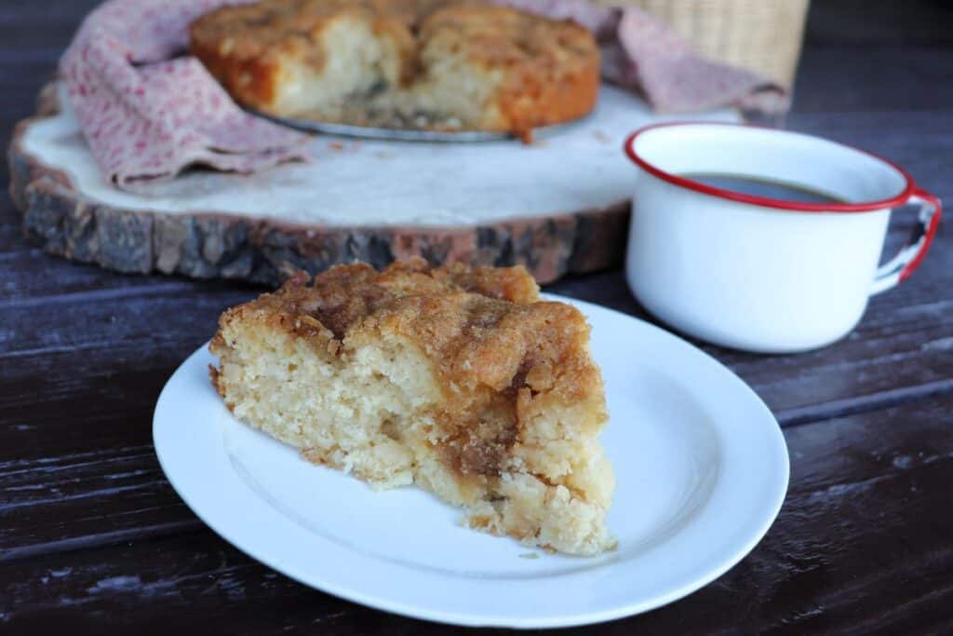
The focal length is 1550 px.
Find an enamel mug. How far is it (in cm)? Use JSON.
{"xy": [765, 237], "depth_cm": 53.8}
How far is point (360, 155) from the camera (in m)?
0.673
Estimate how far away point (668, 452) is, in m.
0.477
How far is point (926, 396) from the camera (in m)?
0.545
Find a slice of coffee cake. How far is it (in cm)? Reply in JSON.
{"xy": [434, 392], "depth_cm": 46.2}
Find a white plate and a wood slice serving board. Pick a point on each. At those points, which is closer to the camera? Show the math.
White plate: pixel (491, 580), depth ~ 41.1 cm
Wood slice serving board: pixel (342, 204), depth ~ 61.0 cm
Compare the depths: 41.1 < 61.0
Answer: white plate
